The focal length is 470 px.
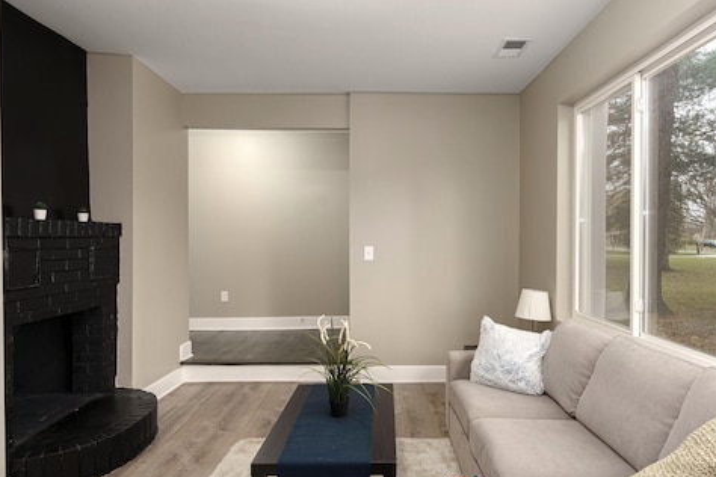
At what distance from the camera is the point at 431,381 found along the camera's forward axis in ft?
14.1

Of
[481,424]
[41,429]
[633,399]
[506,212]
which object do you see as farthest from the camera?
[506,212]

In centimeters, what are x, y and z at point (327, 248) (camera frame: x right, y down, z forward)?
(-39, 13, 621)

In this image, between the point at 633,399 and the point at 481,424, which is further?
the point at 481,424

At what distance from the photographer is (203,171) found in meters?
6.23

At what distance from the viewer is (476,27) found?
297 cm

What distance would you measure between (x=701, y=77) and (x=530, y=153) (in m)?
1.99

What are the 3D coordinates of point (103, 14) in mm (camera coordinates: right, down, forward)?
(-1533, -1359, 2990)

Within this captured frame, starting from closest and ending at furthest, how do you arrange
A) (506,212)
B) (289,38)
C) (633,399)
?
1. (633,399)
2. (289,38)
3. (506,212)

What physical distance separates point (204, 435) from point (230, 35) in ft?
8.79

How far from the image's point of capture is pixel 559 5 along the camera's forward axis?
8.72 feet

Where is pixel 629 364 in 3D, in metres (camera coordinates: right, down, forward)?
(1.19, 0.55, 1.94)

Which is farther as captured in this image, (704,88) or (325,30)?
(325,30)

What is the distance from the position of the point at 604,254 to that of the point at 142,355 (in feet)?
11.4

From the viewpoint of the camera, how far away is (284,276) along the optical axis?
20.3 ft

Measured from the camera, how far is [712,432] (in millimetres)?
1224

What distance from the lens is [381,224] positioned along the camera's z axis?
14.3 ft

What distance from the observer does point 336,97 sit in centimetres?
446

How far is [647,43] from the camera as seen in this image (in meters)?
2.25

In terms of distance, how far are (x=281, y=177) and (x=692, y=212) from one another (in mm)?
4932

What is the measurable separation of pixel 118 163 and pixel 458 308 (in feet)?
10.1

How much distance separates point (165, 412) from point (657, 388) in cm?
334

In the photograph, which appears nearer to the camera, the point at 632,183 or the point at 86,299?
the point at 632,183
